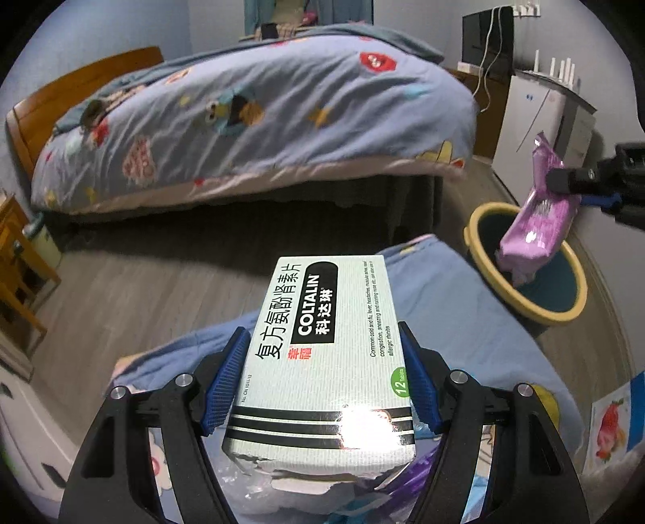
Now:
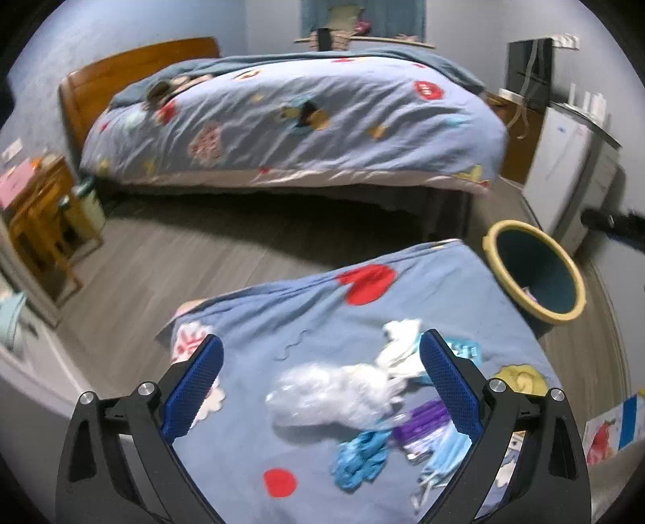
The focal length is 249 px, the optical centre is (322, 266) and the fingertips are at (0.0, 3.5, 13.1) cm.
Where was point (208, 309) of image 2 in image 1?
[139, 369]
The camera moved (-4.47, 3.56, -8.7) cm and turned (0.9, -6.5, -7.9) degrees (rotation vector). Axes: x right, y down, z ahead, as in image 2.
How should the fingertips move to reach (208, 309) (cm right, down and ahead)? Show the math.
In image 1: (139, 369)
Lens distortion: too large to triangulate
Estimated depth ≈ 33.1 cm
Right of the camera ≈ -16.7 cm
Down from the camera ≈ 6.3 cm
Offset = (right, down, depth) − fingertips = (-16.7, 6.3, 33.1) − (0.0, 3.5, 13.1) = (-16.7, 2.8, 20.0) cm
Between the fingers? no
